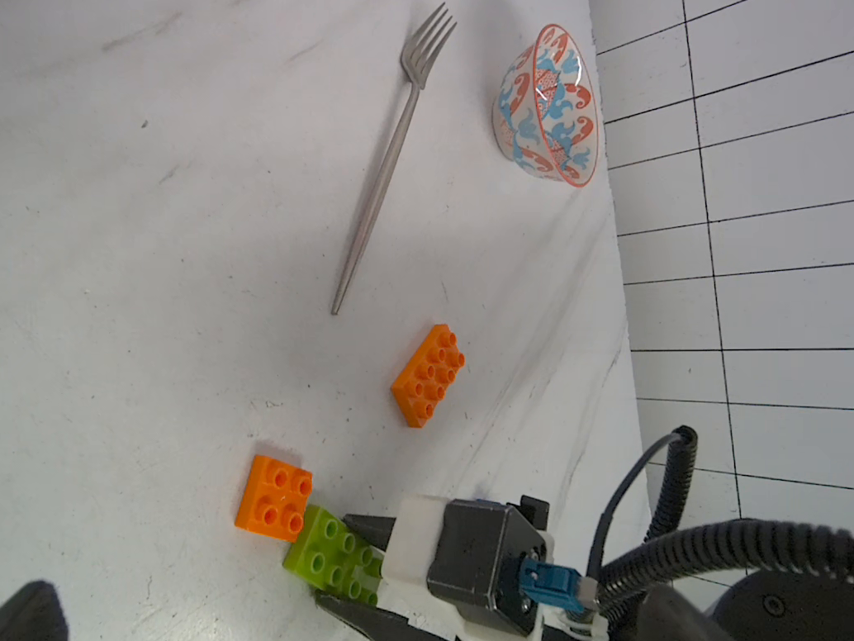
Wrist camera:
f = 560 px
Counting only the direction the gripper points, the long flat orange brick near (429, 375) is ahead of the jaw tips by 23 cm.
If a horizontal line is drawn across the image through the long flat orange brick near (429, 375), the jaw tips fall below it.
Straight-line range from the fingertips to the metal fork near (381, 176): 28 cm.
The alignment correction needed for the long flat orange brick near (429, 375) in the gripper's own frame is 5 cm right and 11 cm down.
